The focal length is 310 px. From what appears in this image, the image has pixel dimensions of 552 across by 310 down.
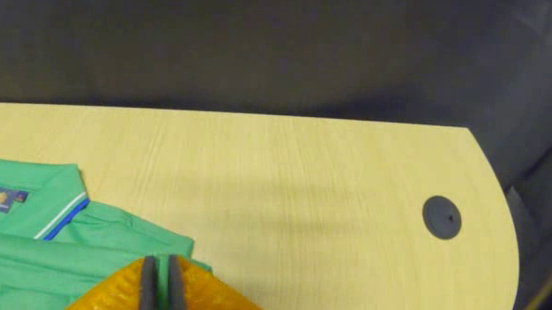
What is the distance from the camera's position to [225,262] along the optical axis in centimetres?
19.8

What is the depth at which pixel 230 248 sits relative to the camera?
0.207m

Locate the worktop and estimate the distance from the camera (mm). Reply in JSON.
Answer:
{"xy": [302, 190], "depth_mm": 258}

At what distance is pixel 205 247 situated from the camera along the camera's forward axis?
0.203 meters

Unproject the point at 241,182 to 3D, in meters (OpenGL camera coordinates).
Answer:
(-0.029, -0.026, -0.252)

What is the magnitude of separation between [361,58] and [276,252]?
22.2 centimetres

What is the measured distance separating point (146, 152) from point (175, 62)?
0.342 ft

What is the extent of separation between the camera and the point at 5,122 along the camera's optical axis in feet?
0.767

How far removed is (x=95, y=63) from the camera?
0.247 m

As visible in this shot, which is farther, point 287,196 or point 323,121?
point 323,121

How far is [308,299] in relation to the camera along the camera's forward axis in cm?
19.1

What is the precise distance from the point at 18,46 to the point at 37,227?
0.226 m

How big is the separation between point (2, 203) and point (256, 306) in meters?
0.229

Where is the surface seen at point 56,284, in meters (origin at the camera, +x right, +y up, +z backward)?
(-0.133, -0.105, -0.141)

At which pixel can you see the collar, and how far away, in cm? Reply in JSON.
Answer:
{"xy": [14, 200], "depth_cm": 17.4}

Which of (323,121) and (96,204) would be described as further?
(323,121)

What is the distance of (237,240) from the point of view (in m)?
0.212

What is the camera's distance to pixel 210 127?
29.3 centimetres

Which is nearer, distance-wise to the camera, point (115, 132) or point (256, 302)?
point (256, 302)
